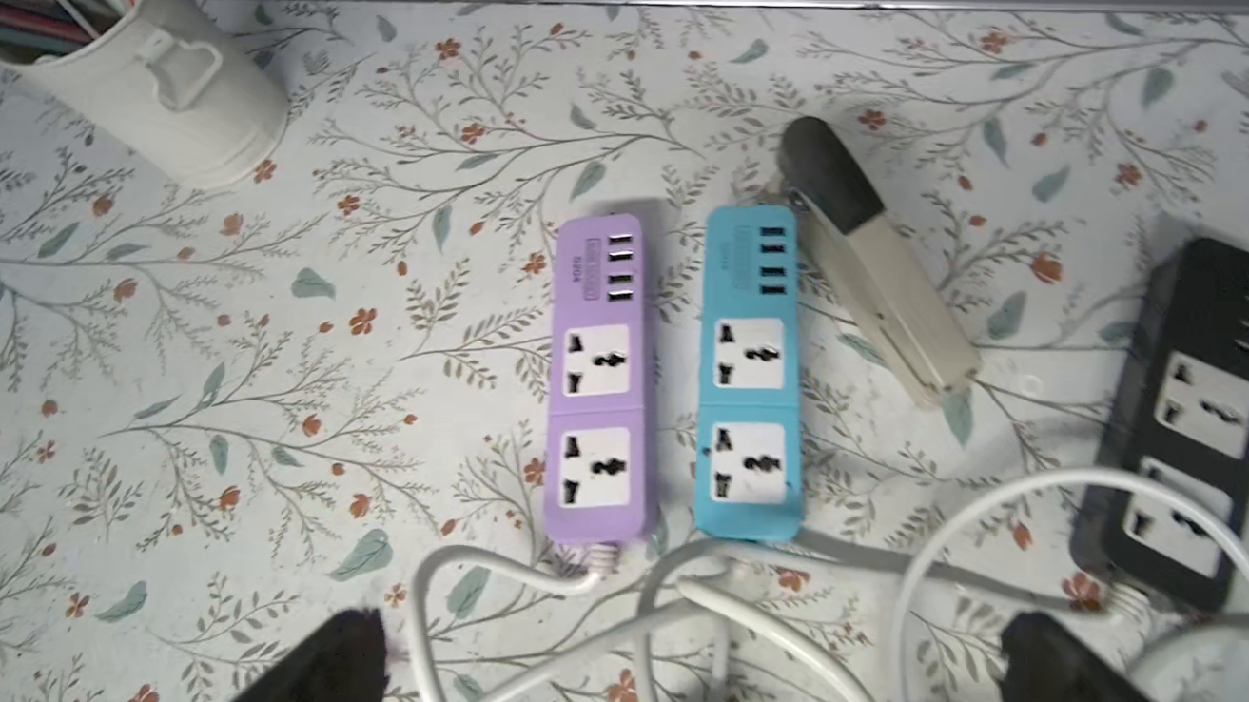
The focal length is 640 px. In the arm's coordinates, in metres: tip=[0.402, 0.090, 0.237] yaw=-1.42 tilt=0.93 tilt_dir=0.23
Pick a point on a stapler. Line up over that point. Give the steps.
Stapler: pixel (877, 278)
Where the gripper would land: (755, 635)
Gap right in the picture ≈ 0.064 m
Gap up in the picture ≈ 0.144 m
Picture right, in the arm's axes = (cos(yaw), sin(yaw)) = (cos(-1.42), sin(-1.42)) = (0.150, -0.989)
Picture up, in the arm's axes = (-sin(yaw), cos(yaw)) = (0.989, 0.150)
Move = gap right · picture right + gap up · picture up = 0.064 · (0.150, -0.989) + 0.144 · (0.989, 0.150) = (0.152, -0.042) m
Goal = tip + move = (0.402, 0.090) + (0.152, -0.042) = (0.554, 0.048) m
Length of the move = √(0.152² + (-0.042)²) = 0.158 m
Lined up before moving (within 0.02 m)? 0.158 ≥ 0.02, so no
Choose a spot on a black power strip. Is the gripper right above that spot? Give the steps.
Black power strip: pixel (1198, 415)
Where the gripper would land: (755, 635)
Gap right in the picture ≈ 0.199 m
Gap up in the picture ≈ 0.082 m
Picture right, in the arm's axes = (cos(yaw), sin(yaw)) = (cos(-1.42), sin(-1.42)) = (0.150, -0.989)
Picture up, in the arm's axes = (-sin(yaw), cos(yaw)) = (0.989, 0.150)
Move = gap right · picture right + gap up · picture up = 0.199 · (0.150, -0.989) + 0.082 · (0.989, 0.150) = (0.111, -0.185) m
Goal = tip + move = (0.402, 0.090) + (0.111, -0.185) = (0.513, -0.095) m
Length of the move = √(0.111² + (-0.185)²) = 0.216 m
Lined up (within 0.02 m)? 0.216 ≥ 0.02, so no
